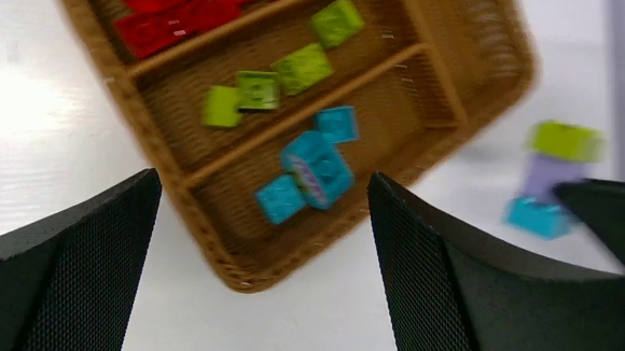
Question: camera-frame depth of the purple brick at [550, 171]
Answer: About 29.9 cm from the camera.

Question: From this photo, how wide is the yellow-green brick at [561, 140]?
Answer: Something like 2.4 cm.

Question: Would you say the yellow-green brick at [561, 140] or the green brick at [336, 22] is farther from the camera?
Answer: I think the green brick.

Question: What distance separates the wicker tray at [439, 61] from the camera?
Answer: I'd say 39.9 cm.

